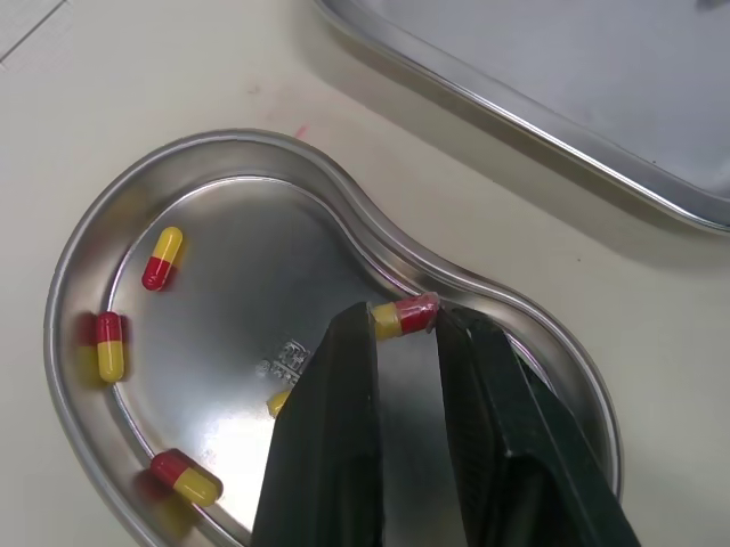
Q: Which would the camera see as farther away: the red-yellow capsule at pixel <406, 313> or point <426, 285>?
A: It would be point <426, 285>.
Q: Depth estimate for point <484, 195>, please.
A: Point <484, 195> sits about 16.4 cm away.
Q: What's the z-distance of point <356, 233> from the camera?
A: 15.1 cm.
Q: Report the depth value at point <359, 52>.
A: It's roughly 18.3 cm from the lens.
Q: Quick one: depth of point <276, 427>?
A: Approximately 6.6 cm.
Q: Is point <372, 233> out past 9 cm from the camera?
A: Yes.
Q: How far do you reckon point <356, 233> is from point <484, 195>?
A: Straight line: 5.0 cm.
